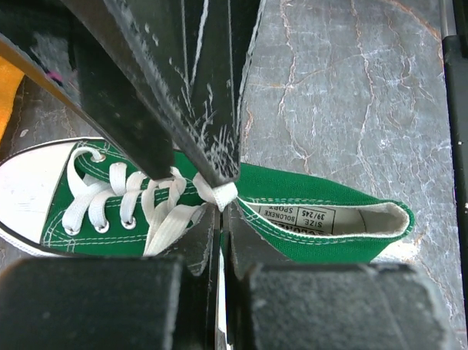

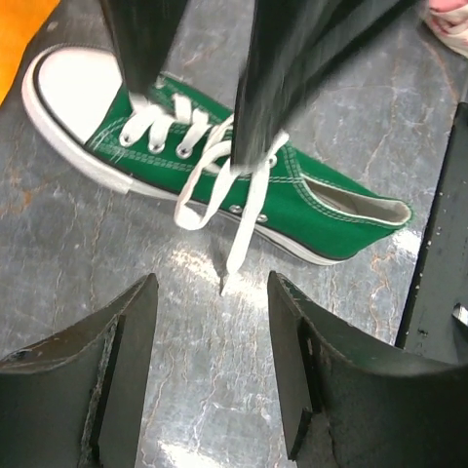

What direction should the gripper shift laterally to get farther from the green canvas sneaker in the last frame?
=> right
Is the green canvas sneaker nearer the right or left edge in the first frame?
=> left
